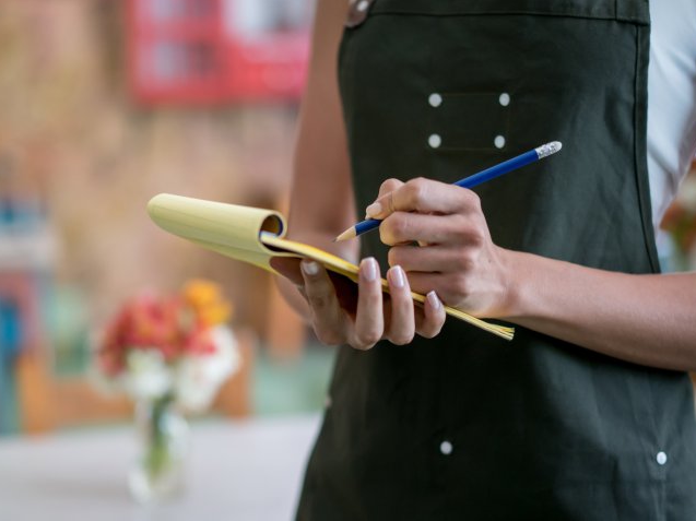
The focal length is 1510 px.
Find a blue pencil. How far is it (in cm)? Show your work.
Position in the image: (468, 182)
Edges: (334, 239), (559, 143)
Size in pixels = sqrt((559 - 334)**2 + (239 - 143)**2) = 245 px
True size ~ 15.0 cm
Distance from the camera = focal length * true size / size in pixels = 1510 * 15.0 / 245 = 92.4 cm
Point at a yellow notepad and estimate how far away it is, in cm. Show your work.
Position in the image: (262, 239)
Edges: (148, 203), (511, 331)
Size in pixels = sqrt((511 - 148)**2 + (331 - 203)**2) = 385 px
True size ~ 23.5 cm
Distance from the camera = focal length * true size / size in pixels = 1510 * 23.5 / 385 = 92.2 cm
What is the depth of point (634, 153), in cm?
101.3
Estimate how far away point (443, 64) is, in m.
1.05
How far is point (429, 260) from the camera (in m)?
0.92
